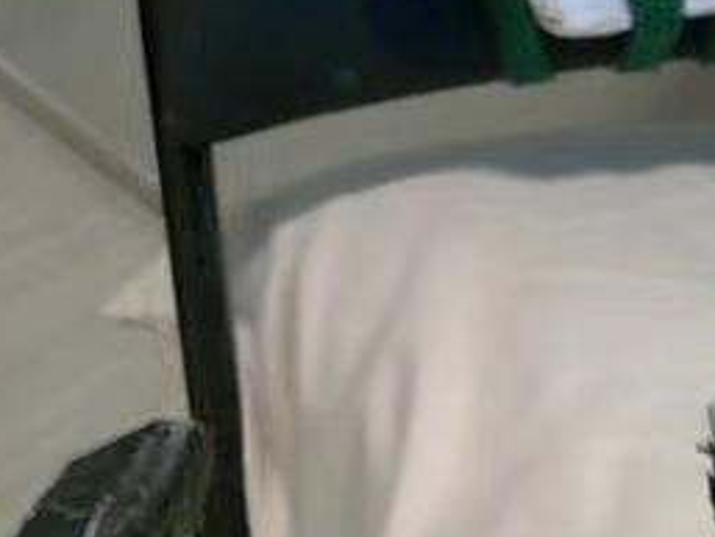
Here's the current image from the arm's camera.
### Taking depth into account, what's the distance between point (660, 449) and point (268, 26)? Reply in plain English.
Roughly 18.9 cm.

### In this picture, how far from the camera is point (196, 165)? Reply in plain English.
About 40.9 cm.

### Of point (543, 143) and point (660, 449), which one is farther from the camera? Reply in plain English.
Point (543, 143) is deeper.

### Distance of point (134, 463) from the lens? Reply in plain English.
Roughly 9.6 cm.

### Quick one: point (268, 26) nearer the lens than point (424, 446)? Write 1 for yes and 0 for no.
0

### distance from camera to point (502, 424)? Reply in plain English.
Roughly 32.4 cm.

